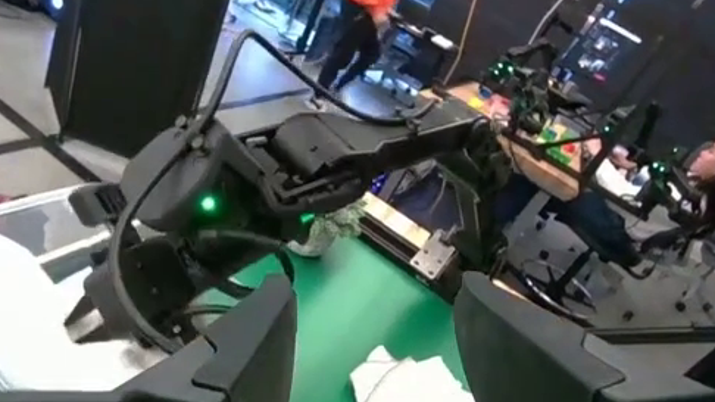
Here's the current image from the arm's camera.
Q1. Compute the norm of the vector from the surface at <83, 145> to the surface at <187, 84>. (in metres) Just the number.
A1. 0.62

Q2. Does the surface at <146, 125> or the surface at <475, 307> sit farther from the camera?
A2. surface at <146, 125>

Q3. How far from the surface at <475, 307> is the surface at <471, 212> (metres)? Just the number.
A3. 0.62

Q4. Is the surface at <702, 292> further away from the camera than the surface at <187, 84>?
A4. Yes.

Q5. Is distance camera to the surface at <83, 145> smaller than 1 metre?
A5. No.

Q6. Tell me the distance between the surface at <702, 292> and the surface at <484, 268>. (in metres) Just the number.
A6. 3.79

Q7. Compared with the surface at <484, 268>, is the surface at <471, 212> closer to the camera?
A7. Yes.

